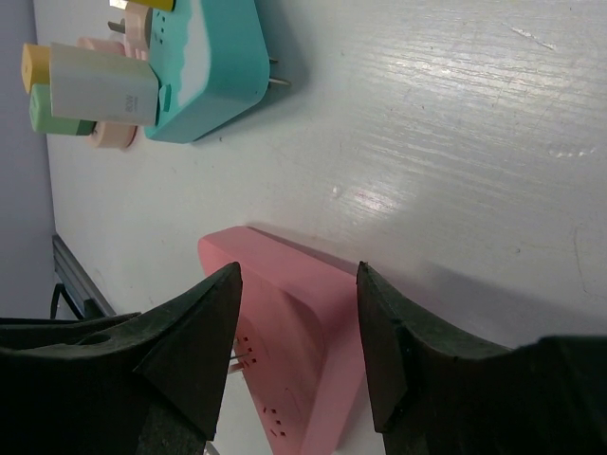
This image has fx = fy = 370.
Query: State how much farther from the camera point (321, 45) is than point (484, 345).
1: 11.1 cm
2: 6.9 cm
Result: 1
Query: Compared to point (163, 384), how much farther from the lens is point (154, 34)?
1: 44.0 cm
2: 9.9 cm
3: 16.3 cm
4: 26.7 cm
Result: 3
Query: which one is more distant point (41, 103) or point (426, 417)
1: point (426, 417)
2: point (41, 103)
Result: 2
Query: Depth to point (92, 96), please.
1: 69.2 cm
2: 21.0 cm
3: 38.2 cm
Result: 2
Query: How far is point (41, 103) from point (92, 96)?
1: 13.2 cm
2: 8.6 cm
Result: 1
